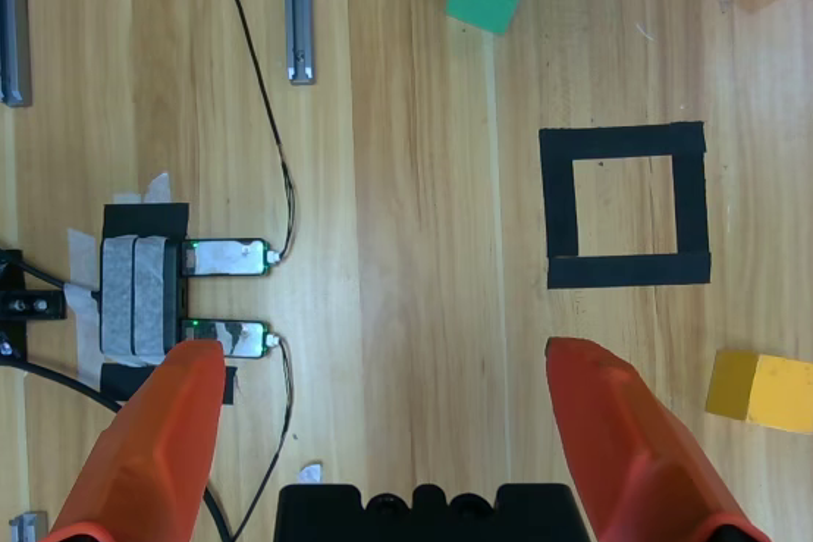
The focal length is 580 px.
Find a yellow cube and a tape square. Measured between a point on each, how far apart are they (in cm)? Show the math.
Yellow cube: at (766, 391), depth: about 32.3 cm
Tape square: at (624, 206), depth: about 36.3 cm
Gap across the image: about 13.0 cm
Depth gap = 36.3 - 32.3 = 4.0 cm
Straight-line distance = sqrt(gap across the image^2 + depth gap^2) = sqrt(13.0^2 + 4.0^2) = 13.6 cm
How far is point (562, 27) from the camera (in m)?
0.364
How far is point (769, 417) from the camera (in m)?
0.323
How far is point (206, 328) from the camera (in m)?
0.363
